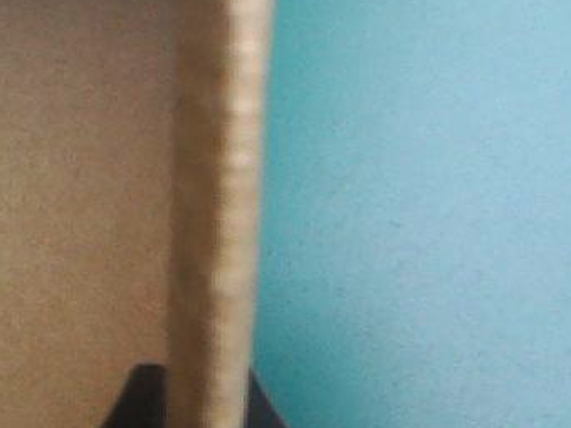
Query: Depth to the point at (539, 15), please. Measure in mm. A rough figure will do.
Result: 387 millimeters
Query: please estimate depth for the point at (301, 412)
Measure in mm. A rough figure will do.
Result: 344 millimeters
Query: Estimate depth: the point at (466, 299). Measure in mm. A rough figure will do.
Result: 351 millimeters
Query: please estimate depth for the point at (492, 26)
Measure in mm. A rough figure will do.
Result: 389 millimeters
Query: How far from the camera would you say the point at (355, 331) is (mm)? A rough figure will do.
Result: 352 millimeters
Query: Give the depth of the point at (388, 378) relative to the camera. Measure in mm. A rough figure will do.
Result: 345 millimeters
